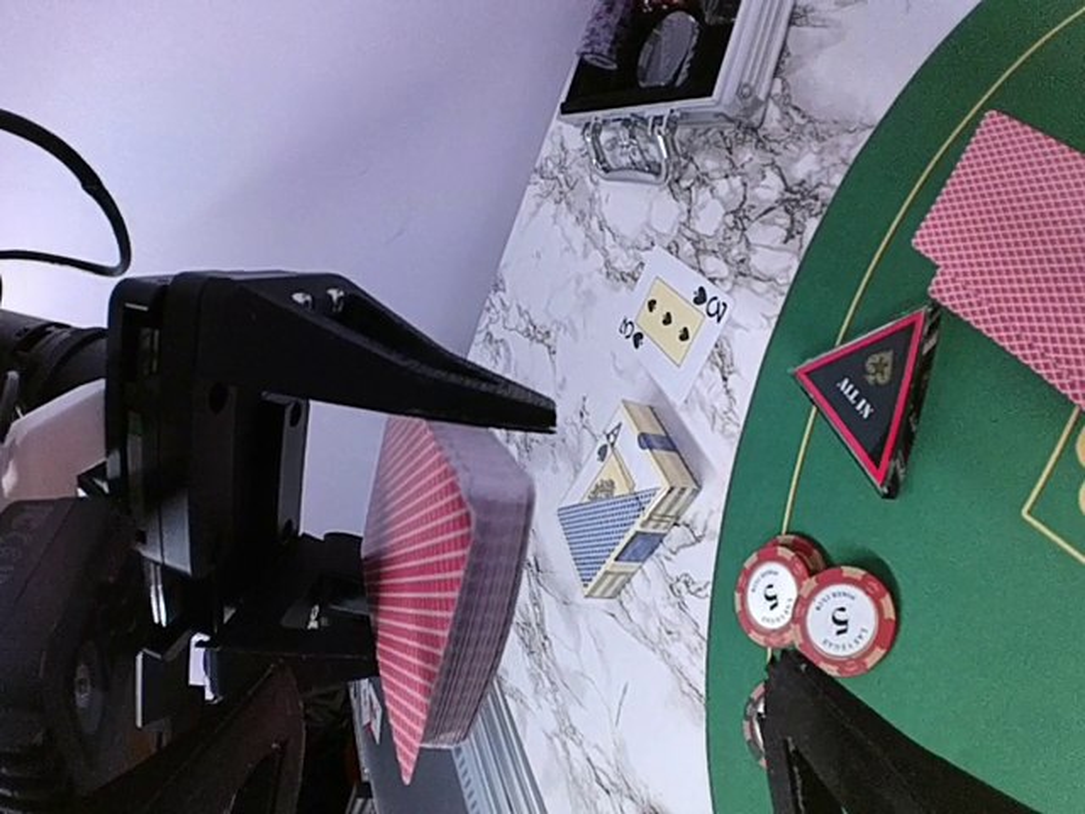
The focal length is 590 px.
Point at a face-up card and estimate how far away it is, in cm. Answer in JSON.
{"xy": [672, 323], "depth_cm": 31.2}
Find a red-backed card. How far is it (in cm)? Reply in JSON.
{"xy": [1004, 228], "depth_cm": 14.4}
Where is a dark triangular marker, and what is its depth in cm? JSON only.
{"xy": [868, 385], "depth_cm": 18.2}
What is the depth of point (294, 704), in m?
0.090
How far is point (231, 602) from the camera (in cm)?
14.3
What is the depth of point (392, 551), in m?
0.133
